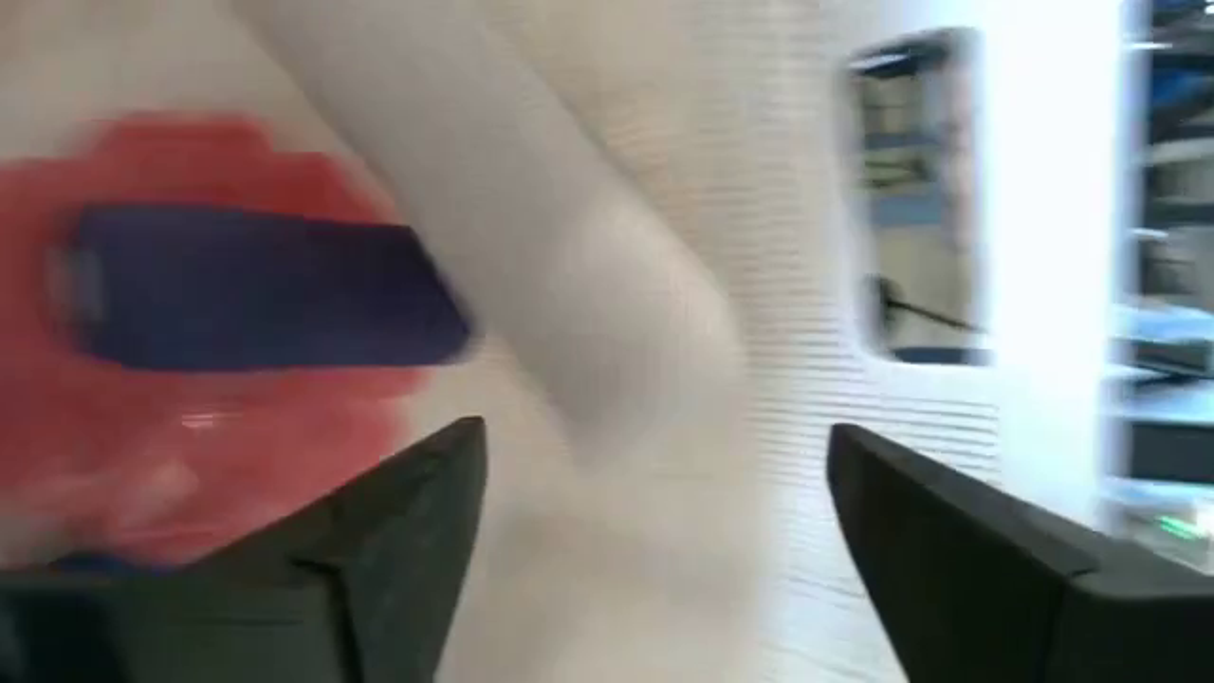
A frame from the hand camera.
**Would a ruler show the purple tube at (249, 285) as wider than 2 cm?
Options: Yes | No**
Yes

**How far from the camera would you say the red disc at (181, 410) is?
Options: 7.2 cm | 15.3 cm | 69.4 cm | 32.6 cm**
15.3 cm

